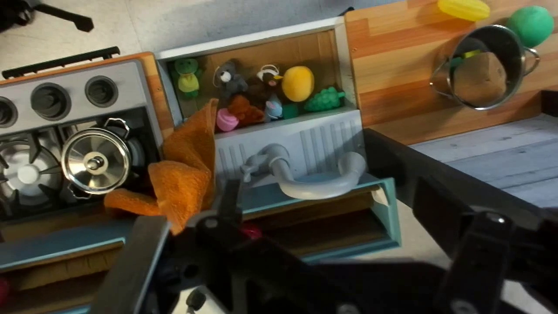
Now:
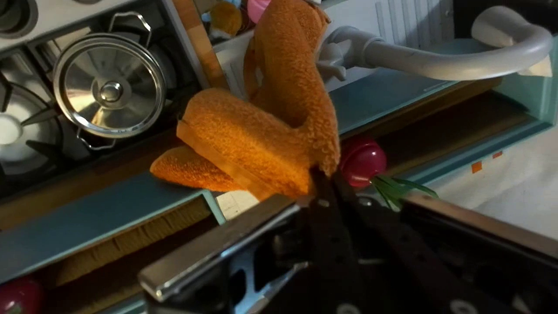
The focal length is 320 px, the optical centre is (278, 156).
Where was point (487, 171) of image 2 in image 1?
hidden
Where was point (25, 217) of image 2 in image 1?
[22, 236]
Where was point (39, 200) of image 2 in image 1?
[35, 226]
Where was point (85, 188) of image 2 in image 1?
[67, 224]
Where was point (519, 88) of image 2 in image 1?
[380, 211]
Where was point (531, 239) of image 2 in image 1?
on the gripper
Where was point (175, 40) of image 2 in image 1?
[150, 136]
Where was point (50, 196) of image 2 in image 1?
[43, 225]
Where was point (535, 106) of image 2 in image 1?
[389, 227]
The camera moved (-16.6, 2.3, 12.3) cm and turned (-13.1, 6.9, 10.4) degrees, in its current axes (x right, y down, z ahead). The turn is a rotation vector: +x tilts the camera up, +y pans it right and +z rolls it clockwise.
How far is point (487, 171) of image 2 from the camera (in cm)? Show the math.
Same point in image 1: hidden, so can't triangulate
Estimated depth ≈ 143.1 cm
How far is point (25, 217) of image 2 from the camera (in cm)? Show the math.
Same point in image 1: (22, 236)
Lens distortion: small
Corrected for the turn = (22, 236) rotated by (13.1, -6.9, -10.4) degrees = (-19, 217)
Disparity in x = -19 − 25 = -44 px
Pixels from centre = -19 − 278 = -297 px
Depth = (focal length × move right − pixels from centre × move ahead) ÷ disparity = (320 × (-16.6) − (-297) × 12.3) ÷ (-44) = (-5312 − (-3653.1)) ÷ (-44) = -1658.9 ÷ (-44) = 37.7 cm
